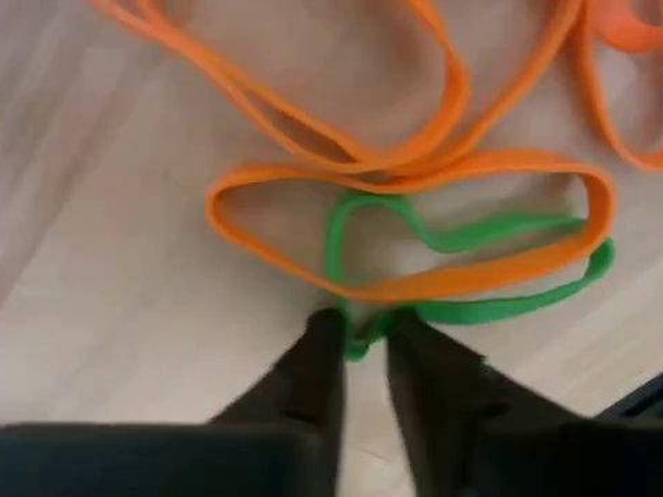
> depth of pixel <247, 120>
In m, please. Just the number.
0.069
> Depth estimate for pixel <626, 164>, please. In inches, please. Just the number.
3.2
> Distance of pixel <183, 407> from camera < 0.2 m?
yes
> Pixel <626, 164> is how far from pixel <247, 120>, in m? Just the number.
0.067
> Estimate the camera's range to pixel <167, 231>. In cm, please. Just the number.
7.7
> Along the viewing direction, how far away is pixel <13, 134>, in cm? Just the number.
6.8
